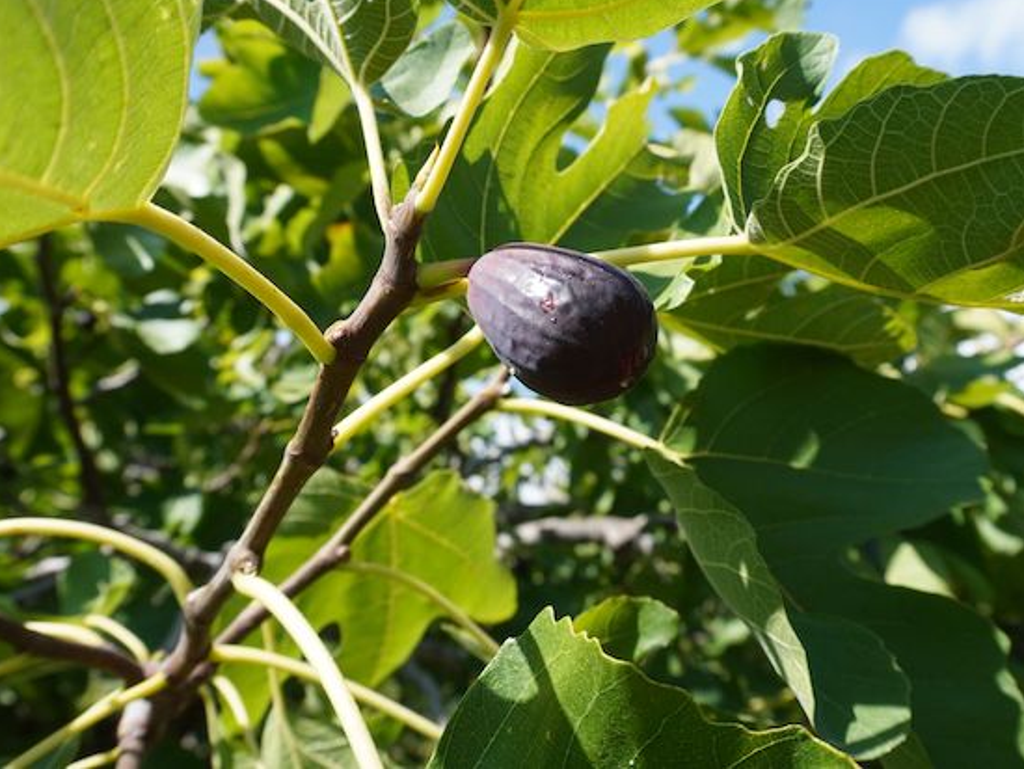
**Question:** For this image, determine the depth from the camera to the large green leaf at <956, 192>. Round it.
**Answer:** 16 in

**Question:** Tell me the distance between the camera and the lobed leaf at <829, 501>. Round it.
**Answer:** 21 in

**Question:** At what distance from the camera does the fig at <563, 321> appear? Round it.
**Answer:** 15 in

